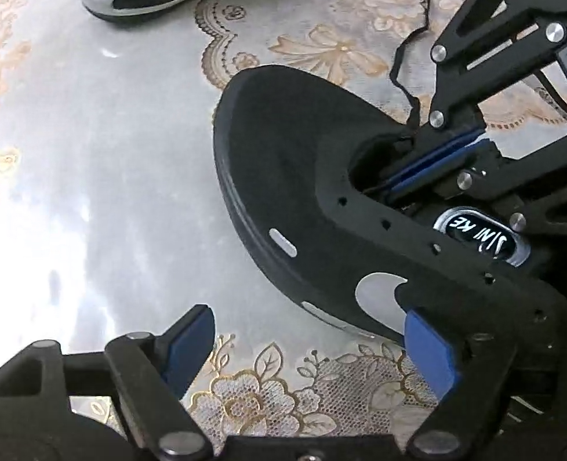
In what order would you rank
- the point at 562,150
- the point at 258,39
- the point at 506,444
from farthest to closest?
the point at 258,39 → the point at 562,150 → the point at 506,444

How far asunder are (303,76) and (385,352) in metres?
0.164

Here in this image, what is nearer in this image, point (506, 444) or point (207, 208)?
point (506, 444)

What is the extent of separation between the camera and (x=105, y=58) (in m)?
0.306

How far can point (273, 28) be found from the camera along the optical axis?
32.2 centimetres

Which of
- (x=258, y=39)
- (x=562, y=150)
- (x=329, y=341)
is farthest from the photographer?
(x=258, y=39)

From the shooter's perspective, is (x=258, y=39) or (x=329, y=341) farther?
(x=258, y=39)

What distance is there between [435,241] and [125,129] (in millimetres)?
224

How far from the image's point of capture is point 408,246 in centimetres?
15.6

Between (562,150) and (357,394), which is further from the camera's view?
(357,394)

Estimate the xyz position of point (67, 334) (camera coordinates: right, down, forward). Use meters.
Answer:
(-0.130, 0.063, 0.232)

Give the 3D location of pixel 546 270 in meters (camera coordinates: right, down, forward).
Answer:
(0.100, 0.016, 0.144)

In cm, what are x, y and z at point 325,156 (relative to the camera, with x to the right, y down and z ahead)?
(2.0, -3.5, 20.5)

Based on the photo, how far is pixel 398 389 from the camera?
0.230 meters

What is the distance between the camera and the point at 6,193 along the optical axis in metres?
0.262

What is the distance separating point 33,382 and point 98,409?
165mm

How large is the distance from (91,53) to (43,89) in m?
0.050

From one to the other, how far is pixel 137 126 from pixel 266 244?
0.493 feet

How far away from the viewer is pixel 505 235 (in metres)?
0.151

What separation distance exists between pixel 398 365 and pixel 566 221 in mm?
138

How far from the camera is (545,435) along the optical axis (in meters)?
0.054

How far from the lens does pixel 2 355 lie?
0.733 feet

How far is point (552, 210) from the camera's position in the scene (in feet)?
0.439
